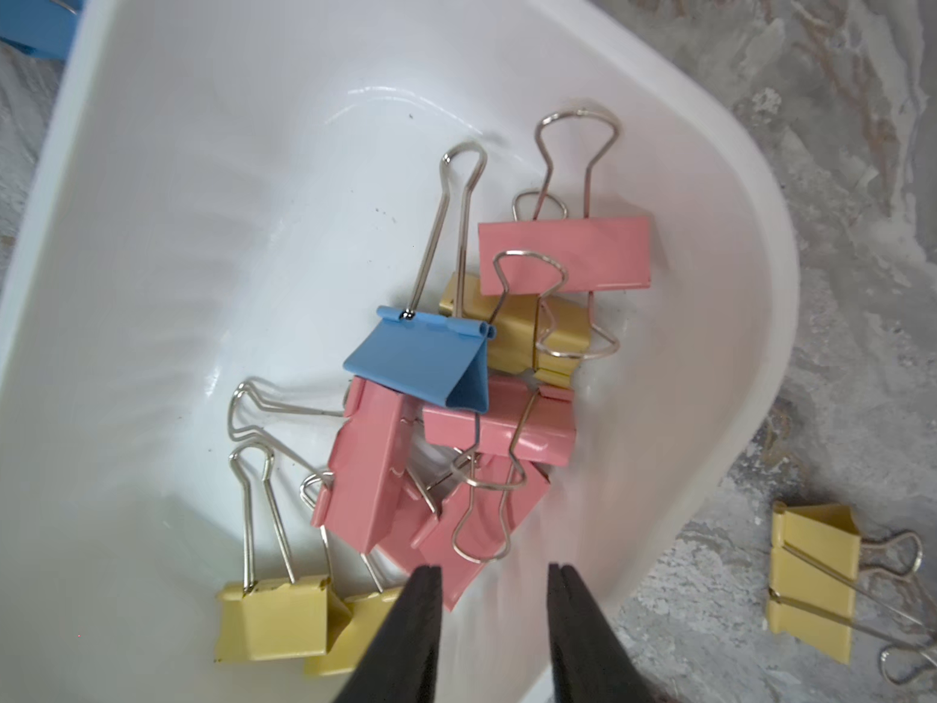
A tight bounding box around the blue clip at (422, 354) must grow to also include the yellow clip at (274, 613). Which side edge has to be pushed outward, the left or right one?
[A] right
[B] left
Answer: [B]
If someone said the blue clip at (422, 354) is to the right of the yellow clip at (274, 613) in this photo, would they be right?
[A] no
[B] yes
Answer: [B]
